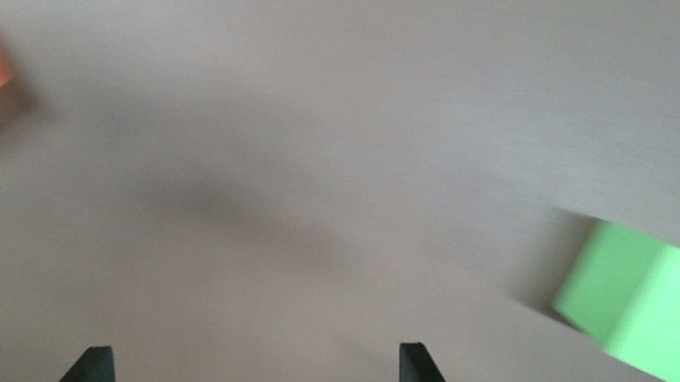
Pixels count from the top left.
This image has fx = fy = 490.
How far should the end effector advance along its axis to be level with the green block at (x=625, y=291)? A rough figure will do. 7 centimeters
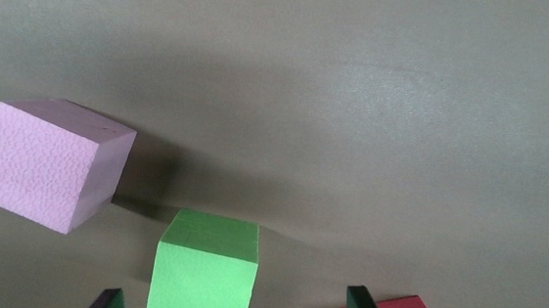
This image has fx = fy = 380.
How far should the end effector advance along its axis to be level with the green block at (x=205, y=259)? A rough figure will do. 6 centimeters
